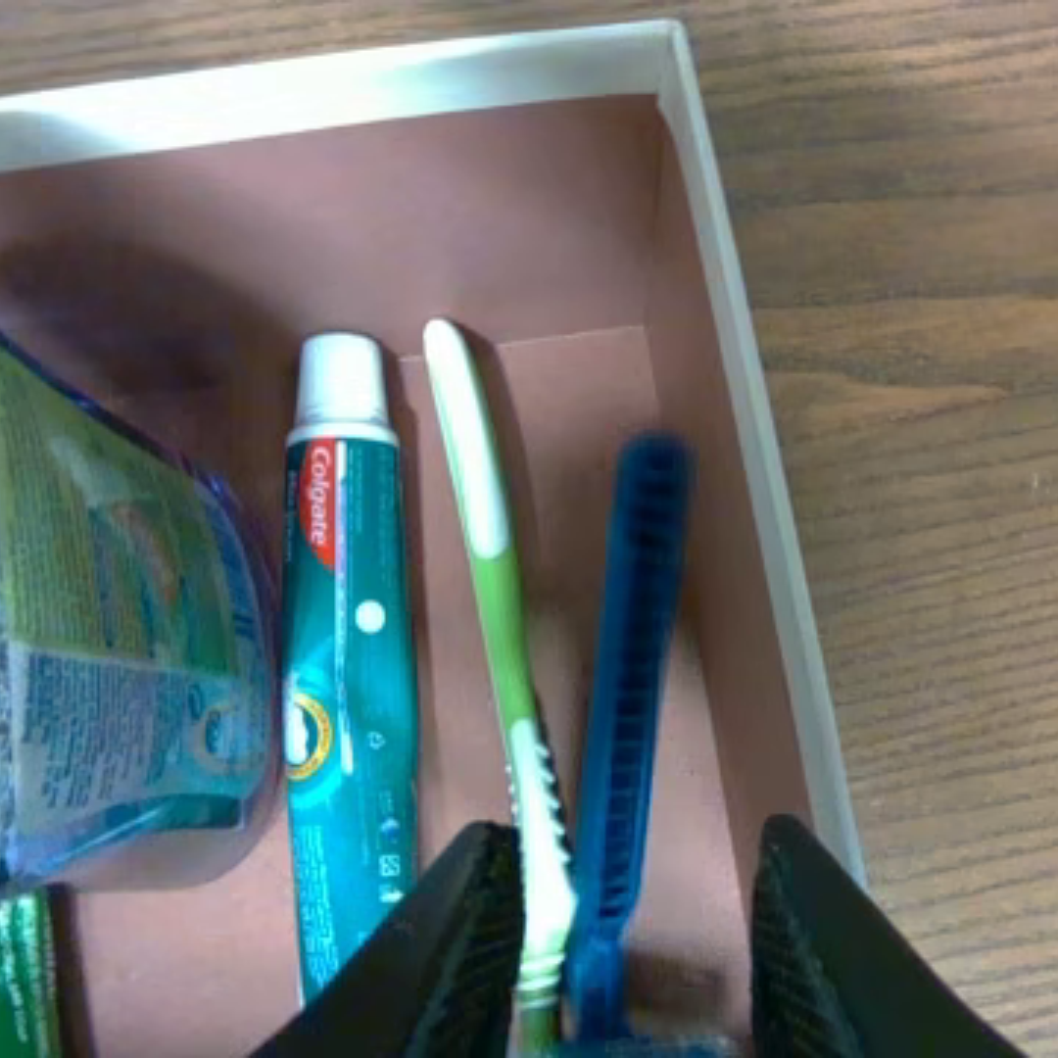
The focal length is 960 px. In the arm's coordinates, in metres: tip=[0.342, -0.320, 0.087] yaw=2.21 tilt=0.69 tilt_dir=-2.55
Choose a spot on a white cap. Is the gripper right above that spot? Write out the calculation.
White cap: at (342, 380)
Spot straight below the gripper: (590, 820)
Error right in the image ≈ -0.049 m
Error up in the image ≈ 0.083 m
Image right, in the arm's axes = (cos(yaw), sin(yaw)) = (cos(2.21), sin(2.21)) = (-0.597, 0.803)
Image up, in the arm's axes = (-sin(yaw), cos(yaw)) = (-0.803, -0.597)
Move = error right × image right + error up × image up = -0.049 × (-0.597, 0.803) + 0.083 × (-0.803, -0.597) = (-0.037, -0.089) m
Target = tip + move = (0.342, -0.320) + (-0.037, -0.089) = (0.305, -0.409) m
Length of the move = √((-0.037)² + (-0.089)²) = 0.096 m
Lined up (within 0.02 m)? 0.096 ≥ 0.02, so no
